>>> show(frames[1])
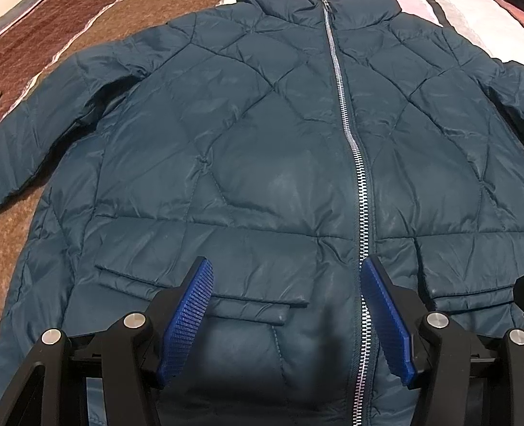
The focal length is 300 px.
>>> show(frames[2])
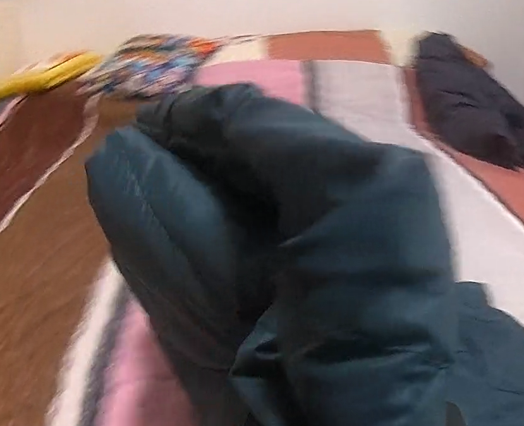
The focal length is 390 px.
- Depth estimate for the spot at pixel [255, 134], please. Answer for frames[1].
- Approximately 22.3 cm
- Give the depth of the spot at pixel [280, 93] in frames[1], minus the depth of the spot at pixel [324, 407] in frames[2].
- 18.7 cm
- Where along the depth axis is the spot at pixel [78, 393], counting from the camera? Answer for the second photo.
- Approximately 34.3 cm
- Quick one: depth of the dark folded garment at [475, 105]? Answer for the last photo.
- Approximately 100.4 cm
